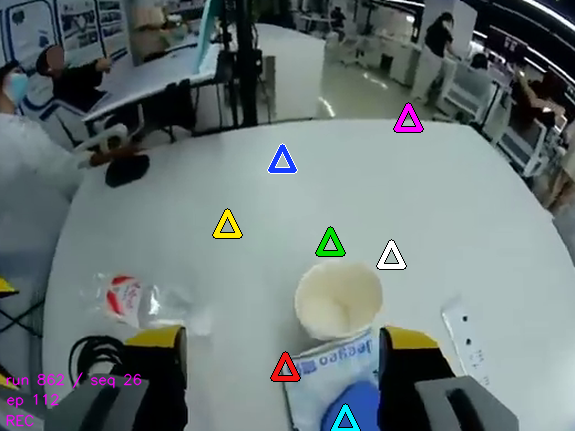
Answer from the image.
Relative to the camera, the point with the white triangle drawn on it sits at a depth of 286 mm.
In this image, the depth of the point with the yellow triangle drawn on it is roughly 309 mm.
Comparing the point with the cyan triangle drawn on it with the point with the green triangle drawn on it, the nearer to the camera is the point with the cyan triangle drawn on it.
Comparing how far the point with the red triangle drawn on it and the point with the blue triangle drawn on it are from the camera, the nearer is the point with the red triangle drawn on it.
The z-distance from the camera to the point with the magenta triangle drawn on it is 2315 mm.
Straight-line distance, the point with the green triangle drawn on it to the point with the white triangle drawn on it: 85 mm.
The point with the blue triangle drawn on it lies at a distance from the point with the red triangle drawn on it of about 326 mm.
